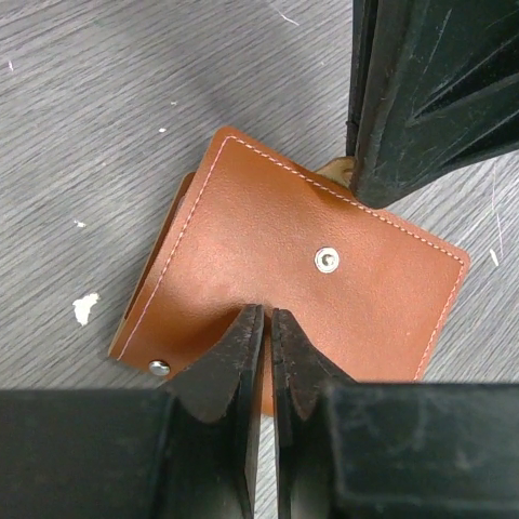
Operator: which way do i move the gripper sideways to line up with the small metal stud at column 325, row 256? Return JSON.
Robot: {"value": "right"}
Operator: What 3D move in camera directions (left/right, up/down, forward/back) takes the brown card holder at column 258, row 213 to the position of the small metal stud at column 325, row 256? Use inches. Positive means left and down and forward. Return JSON.
Robot: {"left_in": -0.9, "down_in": 0.5, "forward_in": 0.2}
